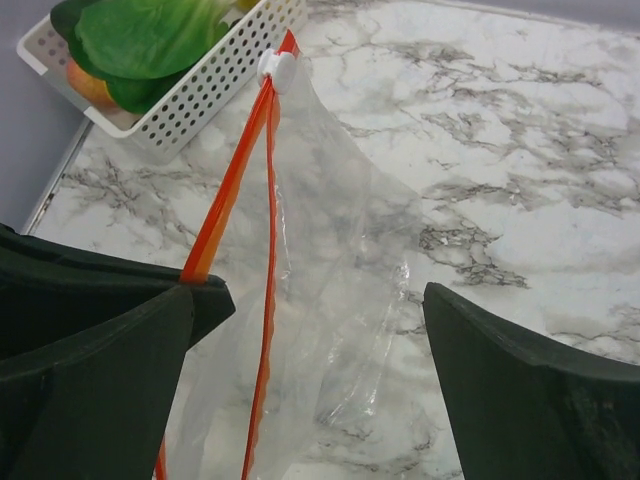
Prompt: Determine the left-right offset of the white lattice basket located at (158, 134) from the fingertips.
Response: left by 0.172 meters

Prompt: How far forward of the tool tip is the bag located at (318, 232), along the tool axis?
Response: 0.201 meters

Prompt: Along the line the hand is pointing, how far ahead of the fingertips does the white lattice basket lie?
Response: 0.287 meters

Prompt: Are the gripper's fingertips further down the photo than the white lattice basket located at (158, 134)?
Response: yes

